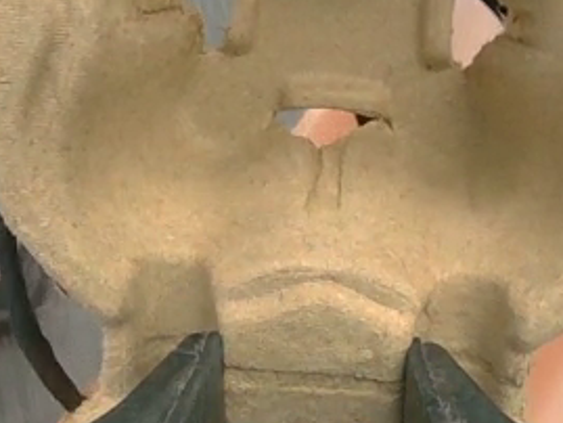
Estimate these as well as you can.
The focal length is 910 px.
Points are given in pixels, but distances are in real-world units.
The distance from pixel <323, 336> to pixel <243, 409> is 0.02 metres.
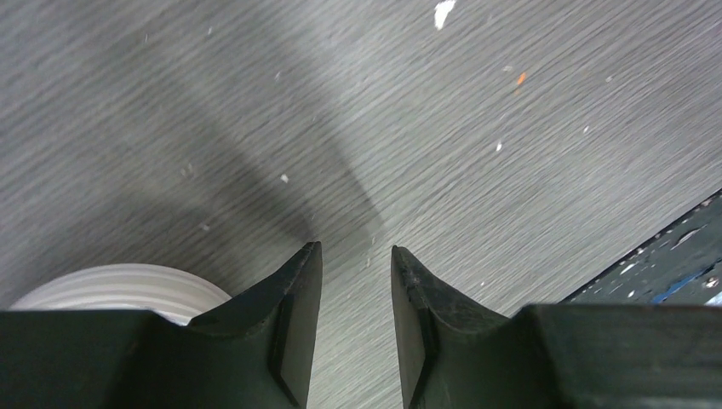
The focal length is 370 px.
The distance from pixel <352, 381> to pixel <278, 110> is 0.15 metres.
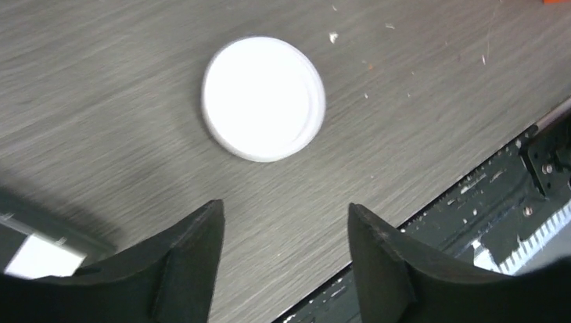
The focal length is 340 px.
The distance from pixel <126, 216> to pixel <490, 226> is 0.37 metres.
